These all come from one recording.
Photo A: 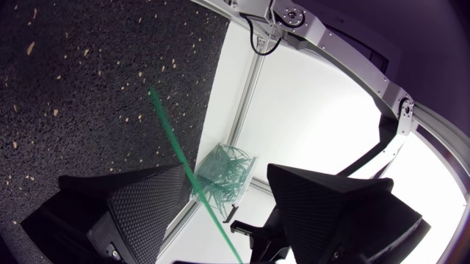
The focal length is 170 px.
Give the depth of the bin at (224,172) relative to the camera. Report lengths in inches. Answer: approx. 20.9 in
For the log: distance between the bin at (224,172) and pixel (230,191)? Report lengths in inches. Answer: approx. 3.2 in
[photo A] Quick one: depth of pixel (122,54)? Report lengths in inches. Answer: approx. 5.2 in
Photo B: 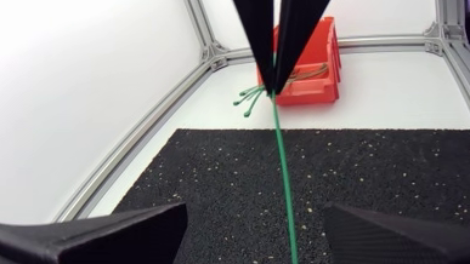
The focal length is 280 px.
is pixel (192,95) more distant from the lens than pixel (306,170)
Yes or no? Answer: yes
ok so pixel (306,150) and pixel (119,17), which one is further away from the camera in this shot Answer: pixel (119,17)
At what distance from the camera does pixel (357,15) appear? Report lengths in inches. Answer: approx. 25.2 in
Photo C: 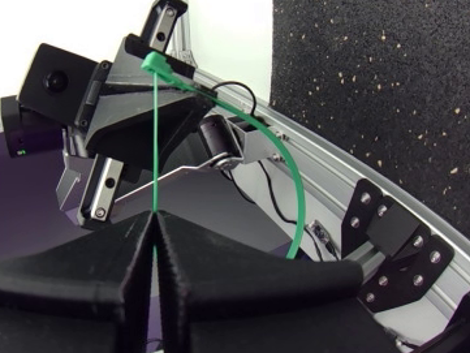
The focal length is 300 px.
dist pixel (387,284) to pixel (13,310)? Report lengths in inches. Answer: approx. 15.7 in
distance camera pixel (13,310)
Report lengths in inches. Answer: approx. 1.3 in
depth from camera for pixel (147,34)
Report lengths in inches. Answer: approx. 6.8 in
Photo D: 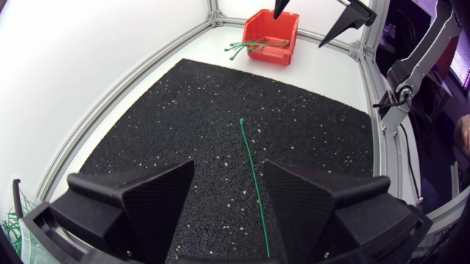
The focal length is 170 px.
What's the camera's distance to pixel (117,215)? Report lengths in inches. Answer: approx. 1.4 in
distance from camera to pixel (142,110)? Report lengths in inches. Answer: approx. 15.0 in
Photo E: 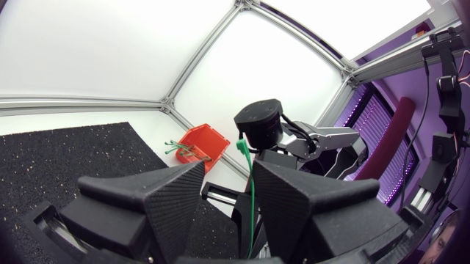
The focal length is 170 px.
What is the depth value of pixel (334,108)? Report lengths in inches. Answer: approx. 27.6 in
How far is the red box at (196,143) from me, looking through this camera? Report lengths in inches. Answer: approx. 29.7 in
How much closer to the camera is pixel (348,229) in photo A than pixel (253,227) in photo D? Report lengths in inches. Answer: 6.7 in
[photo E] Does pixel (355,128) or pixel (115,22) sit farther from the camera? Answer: pixel (355,128)
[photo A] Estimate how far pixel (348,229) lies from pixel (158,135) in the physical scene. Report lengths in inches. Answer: approx. 10.3 in
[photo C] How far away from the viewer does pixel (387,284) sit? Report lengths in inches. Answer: approx. 13.0 in
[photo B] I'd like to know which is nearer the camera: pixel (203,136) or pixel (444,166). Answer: pixel (444,166)
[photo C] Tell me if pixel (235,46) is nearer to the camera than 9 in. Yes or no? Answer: no
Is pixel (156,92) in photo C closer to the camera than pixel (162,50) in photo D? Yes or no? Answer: yes
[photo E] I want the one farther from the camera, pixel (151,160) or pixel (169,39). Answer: pixel (169,39)
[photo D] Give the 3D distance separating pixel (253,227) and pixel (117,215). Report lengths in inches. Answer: approx. 8.9 in
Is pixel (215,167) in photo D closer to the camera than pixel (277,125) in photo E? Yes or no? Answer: no
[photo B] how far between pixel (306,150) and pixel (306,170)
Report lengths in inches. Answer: approx. 1.6 in
